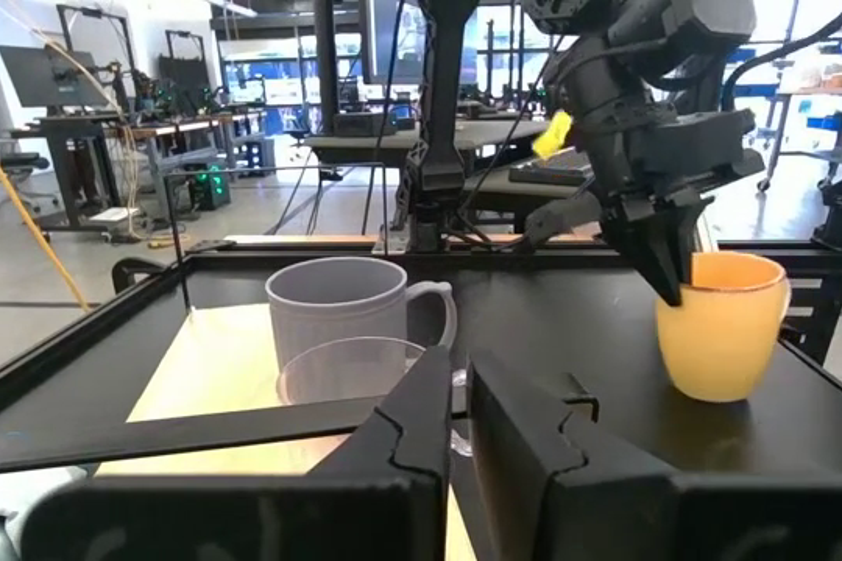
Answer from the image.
Estimate the physical length of the orange mug located at [718, 332] from the picture.
1) 0.20 m
2) 0.12 m
Answer: 2)
Please compute the straight-line distance between the handle located at [424, 287] and the orange mug located at [718, 332].
1) 0.12 m
2) 0.07 m
3) 0.22 m
4) 0.41 m
Answer: 3)
